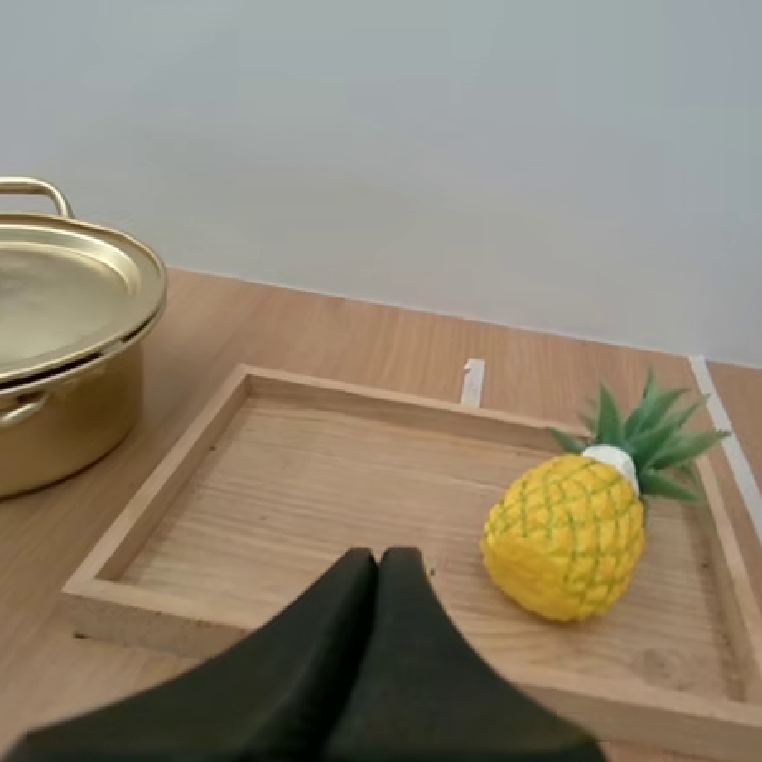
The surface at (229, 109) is twelve centimetres above the table.
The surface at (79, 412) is four centimetres above the table.
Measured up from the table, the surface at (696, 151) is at fourteen centimetres.
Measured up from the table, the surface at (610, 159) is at thirteen centimetres.
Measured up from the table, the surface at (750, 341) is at two centimetres.
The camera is twenty-two centimetres above the table.
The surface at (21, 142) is eight centimetres above the table.
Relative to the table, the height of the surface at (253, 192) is seven centimetres.
